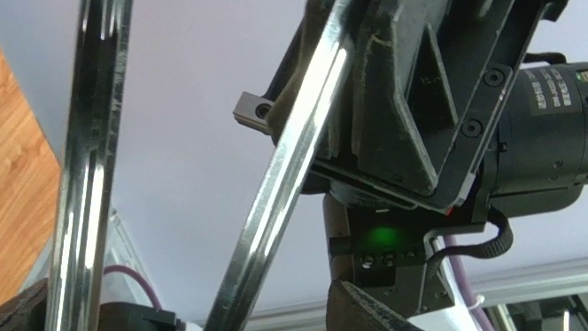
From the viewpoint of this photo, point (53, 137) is 0.669 m away.
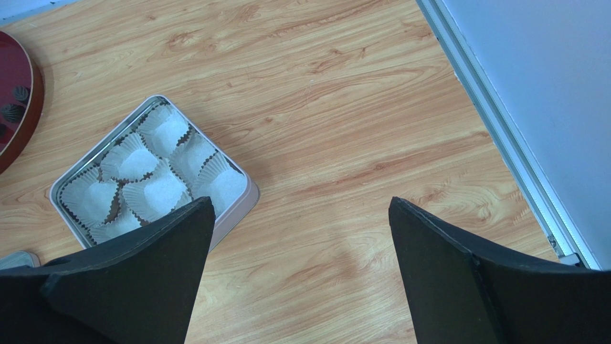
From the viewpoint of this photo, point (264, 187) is 0.396 m away.
